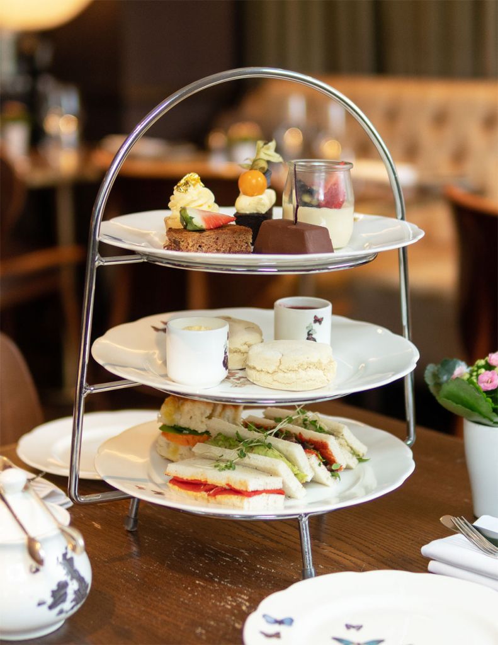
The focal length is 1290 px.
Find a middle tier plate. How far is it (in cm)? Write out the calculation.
Location: (349, 351)
Endpoints: (92, 353), (414, 361)
Span in pixels = √((414 − 92)² + (361 − 353)²) = 322 px
True span ≈ 27.8 cm
Depth = focal length × true span ÷ span in pixels = 1290 × 27.8 ÷ 322 = 111.4 cm
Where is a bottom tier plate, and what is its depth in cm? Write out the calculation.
Location: (352, 487)
Endpoints: (97, 472), (410, 474)
Span in pixels = √((410 − 97)² + (474 − 472)²) = 313 px
True span ≈ 26.6 cm
Depth = focal length × true span ÷ span in pixels = 1290 × 26.6 ÷ 313 = 109.6 cm
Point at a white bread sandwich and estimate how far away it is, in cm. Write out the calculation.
Location: (225, 484)
Endpoints: (165, 473), (284, 497)
Span in pixels = √((284 − 165)² + (497 − 473)²) = 121 px
True span ≈ 9.7 cm
Depth = focal length × true span ÷ span in pixels = 1290 × 9.7 ÷ 121 = 103.4 cm
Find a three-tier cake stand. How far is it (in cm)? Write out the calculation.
Location: (219, 265)
Endpoints: (134, 528), (293, 72)
Span in pixels = √((293 − 134)² + (528 − 72)²) = 483 px
True span ≈ 39.0 cm
Depth = focal length × true span ÷ span in pixels = 1290 × 39.0 ÷ 483 = 104.2 cm
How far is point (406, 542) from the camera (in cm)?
109.2
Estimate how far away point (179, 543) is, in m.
1.095
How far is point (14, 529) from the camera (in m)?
0.921
